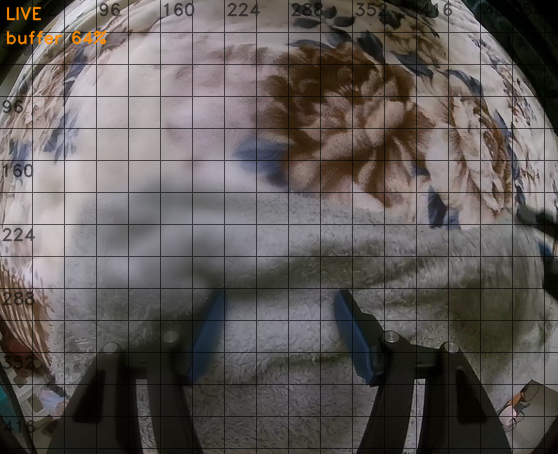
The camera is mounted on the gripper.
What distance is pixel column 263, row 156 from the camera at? 129 millimeters
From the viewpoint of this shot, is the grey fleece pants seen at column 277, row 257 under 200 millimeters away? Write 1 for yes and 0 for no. 1
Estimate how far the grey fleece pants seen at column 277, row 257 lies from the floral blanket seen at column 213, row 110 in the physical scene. 105 millimeters
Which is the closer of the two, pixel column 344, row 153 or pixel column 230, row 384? Pixel column 230, row 384
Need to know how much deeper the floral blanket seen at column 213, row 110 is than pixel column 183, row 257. 26 millimeters
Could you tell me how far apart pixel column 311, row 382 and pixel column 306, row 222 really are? 96 millimeters
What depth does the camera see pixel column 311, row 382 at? 106 millimeters
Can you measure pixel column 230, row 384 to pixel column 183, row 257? 77 millimeters
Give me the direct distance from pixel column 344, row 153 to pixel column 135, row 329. 162 millimeters
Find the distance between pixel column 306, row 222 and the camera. 113 millimeters
